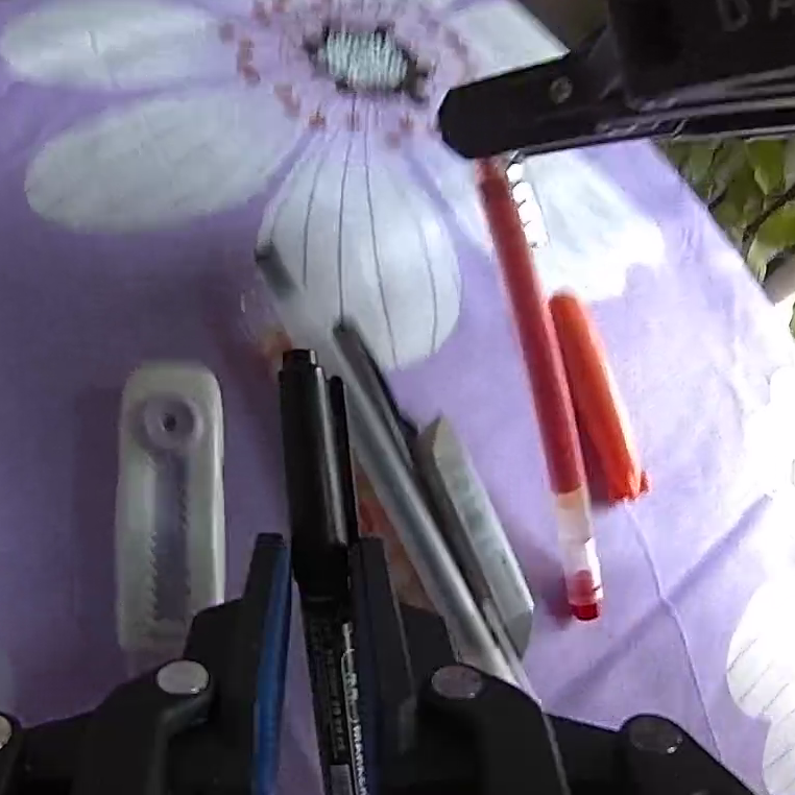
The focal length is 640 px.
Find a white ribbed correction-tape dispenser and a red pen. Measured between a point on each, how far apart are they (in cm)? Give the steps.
White ribbed correction-tape dispenser: pixel (170, 451), depth ≈ 14.1 cm
Red pen: pixel (535, 333), depth ≈ 14.6 cm
Difference across the image ≈ 8.9 cm
Depth difference = 14.6 − 14.1 = 0.5 cm
Distance = √(difference across the image² + depth difference²) = √(8.9² + 0.5²) = 8.9 cm
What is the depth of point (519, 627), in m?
0.143
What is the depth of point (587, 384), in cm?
18.2
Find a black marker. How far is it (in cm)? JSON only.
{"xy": [310, 408], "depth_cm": 12.1}
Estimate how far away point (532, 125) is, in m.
0.121
